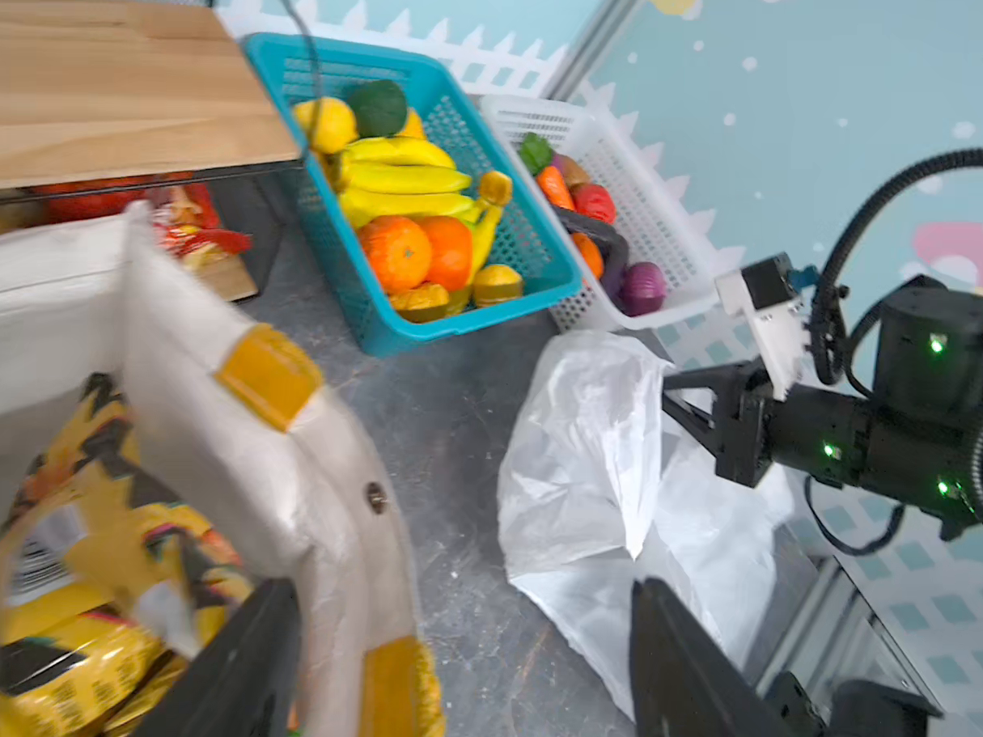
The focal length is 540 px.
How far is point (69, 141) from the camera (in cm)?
30.8
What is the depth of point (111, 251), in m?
0.227
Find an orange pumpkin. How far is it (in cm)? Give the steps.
Location: (394, 239)
Edge pixels: (380, 217), (417, 285)
Size in the image = √((417 - 380)² + (285 - 217)²) = 77 px
Physical size ≈ 6.5 cm
Distance = focal length · physical size / size in the image = 540 · 6.5 / 77 = 45.6 cm
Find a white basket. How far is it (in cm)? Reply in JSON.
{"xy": [658, 232], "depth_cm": 79.7}
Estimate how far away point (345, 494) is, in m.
0.255
